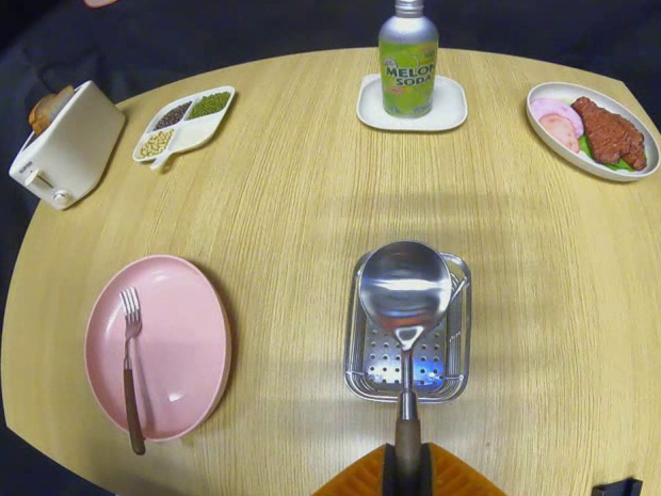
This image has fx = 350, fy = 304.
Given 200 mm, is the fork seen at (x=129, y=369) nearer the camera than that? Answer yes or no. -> No.
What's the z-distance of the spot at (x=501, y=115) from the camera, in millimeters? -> 385 mm.
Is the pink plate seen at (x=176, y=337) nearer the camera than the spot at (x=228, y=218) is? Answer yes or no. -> Yes.
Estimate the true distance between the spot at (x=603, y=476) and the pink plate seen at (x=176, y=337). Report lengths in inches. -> 17.8 in.
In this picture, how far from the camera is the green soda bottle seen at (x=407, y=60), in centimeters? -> 30.6 cm.
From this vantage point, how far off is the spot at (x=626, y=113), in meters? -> 0.333 m.
